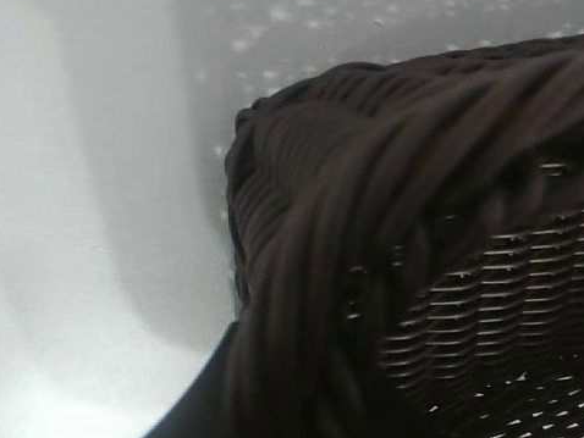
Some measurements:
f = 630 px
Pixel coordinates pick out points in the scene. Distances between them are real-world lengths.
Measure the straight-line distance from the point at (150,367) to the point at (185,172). 66 millimeters
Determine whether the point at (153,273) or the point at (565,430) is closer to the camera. The point at (153,273)
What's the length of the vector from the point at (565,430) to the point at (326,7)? 166 millimeters
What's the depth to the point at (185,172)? 177 millimeters
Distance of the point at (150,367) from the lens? 200 millimeters
